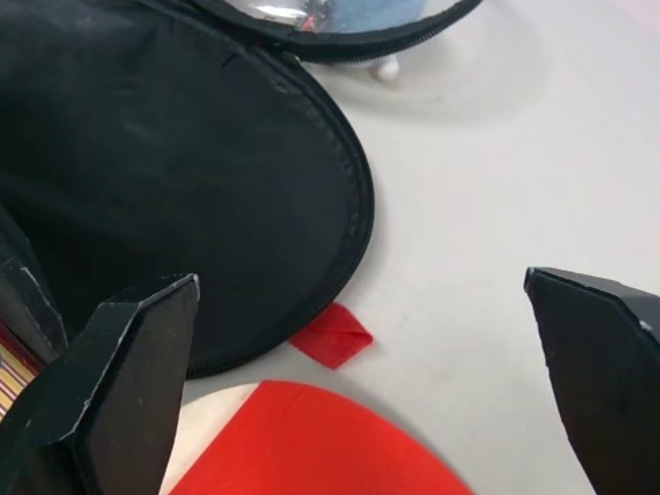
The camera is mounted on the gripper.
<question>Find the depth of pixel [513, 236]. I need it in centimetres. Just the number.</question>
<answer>28.5</answer>
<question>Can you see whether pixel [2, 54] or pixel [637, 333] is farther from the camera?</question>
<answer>pixel [2, 54]</answer>
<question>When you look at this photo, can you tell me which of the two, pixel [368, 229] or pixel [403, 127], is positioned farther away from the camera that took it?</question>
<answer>pixel [403, 127]</answer>
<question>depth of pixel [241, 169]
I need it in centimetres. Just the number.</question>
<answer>23.5</answer>
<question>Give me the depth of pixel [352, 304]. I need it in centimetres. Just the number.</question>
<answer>23.5</answer>
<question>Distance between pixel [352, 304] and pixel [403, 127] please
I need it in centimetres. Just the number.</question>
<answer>12.0</answer>
